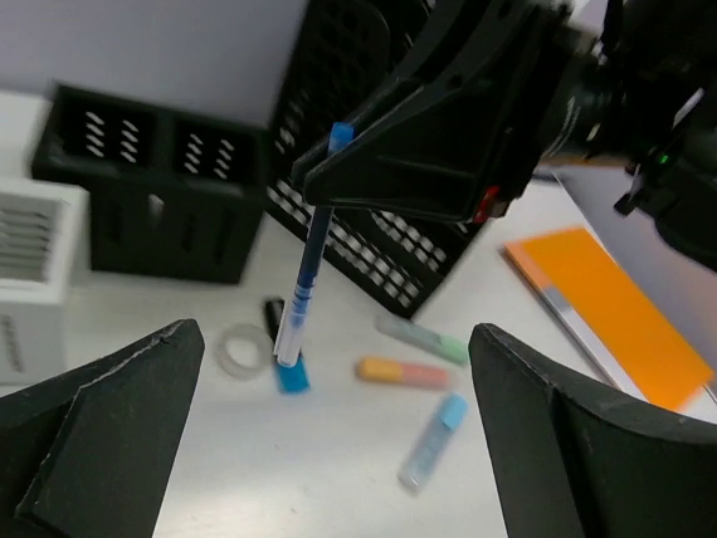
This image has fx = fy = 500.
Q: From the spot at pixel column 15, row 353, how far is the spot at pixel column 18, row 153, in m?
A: Roughly 0.287m.
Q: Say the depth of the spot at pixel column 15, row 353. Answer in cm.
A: Roughly 34.2cm.
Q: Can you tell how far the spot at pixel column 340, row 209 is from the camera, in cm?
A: Roughly 55.4cm.
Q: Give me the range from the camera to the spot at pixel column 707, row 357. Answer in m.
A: Roughly 0.787m.
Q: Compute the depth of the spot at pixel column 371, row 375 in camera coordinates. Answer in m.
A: Roughly 0.506m.
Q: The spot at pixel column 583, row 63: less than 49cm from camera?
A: Yes.
